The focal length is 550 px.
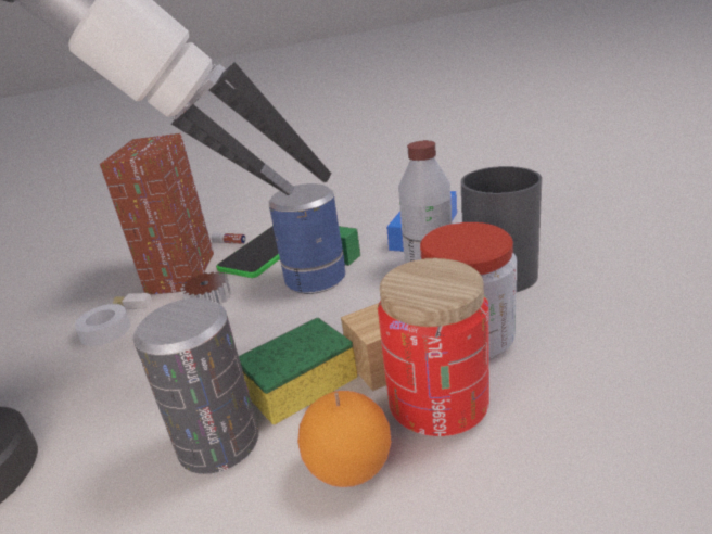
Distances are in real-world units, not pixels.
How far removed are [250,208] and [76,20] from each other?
0.518 metres

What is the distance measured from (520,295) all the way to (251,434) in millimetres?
314

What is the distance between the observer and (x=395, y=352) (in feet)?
1.304

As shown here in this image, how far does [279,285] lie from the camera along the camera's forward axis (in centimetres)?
66.2

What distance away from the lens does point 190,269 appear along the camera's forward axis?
2.188 ft

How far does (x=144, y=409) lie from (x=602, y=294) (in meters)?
0.456

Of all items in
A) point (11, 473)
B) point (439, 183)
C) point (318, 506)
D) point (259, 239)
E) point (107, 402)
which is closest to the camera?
point (318, 506)

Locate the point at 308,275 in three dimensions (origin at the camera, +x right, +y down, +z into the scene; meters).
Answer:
(-0.053, 0.009, 0.620)

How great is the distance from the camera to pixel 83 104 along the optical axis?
210.0 centimetres

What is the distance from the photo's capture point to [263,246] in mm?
745

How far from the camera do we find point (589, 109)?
116.2 cm

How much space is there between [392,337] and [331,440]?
0.082 metres

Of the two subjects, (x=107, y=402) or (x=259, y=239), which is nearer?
(x=107, y=402)

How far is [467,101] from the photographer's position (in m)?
1.355

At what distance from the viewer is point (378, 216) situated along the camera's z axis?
2.652 ft

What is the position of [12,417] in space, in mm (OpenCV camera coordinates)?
(-284, 124, 449)

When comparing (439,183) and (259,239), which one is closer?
(439,183)
